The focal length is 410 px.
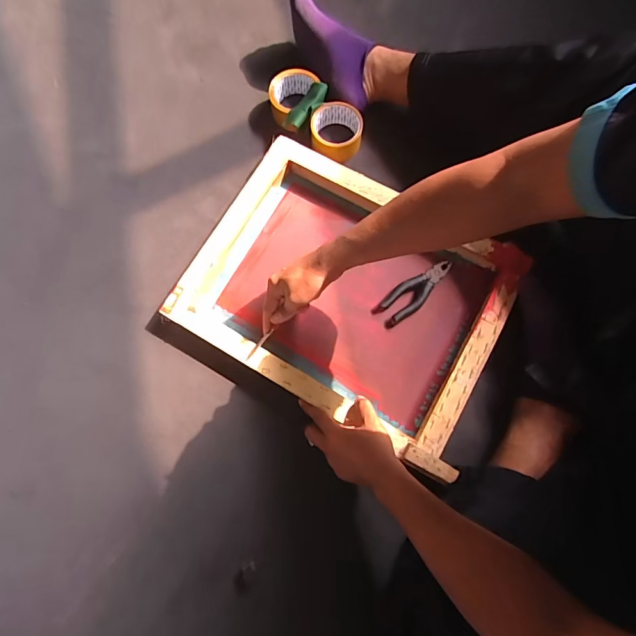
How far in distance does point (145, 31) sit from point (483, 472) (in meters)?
0.98

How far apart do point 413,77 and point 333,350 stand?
468 millimetres

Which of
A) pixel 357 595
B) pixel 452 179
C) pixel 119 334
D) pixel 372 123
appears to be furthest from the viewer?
pixel 372 123

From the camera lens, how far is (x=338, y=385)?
63.5 cm

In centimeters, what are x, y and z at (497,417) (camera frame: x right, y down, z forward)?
(26.5, 14.8, 60.7)

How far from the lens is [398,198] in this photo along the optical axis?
47.4 centimetres

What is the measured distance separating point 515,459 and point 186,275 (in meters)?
0.55

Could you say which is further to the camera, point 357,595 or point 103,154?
point 103,154

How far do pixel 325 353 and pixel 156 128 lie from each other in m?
0.53

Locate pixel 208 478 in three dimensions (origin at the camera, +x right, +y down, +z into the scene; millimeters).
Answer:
(-166, 243, 619)

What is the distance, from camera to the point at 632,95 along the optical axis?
31.5 cm

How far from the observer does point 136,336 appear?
27.50 inches

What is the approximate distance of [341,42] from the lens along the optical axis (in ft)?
2.32

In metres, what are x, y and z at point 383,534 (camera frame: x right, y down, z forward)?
(0.098, 0.323, 0.612)

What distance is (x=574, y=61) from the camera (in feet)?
1.71

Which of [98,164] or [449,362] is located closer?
[449,362]

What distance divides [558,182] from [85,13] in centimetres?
92.0

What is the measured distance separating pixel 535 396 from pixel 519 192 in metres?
0.33

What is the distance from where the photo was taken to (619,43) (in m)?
0.51

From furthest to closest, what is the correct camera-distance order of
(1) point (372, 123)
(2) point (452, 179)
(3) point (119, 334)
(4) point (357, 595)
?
(1) point (372, 123), (3) point (119, 334), (4) point (357, 595), (2) point (452, 179)

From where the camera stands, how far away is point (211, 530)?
0.59m

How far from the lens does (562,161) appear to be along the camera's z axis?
37.1cm

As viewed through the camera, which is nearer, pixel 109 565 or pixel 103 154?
pixel 109 565
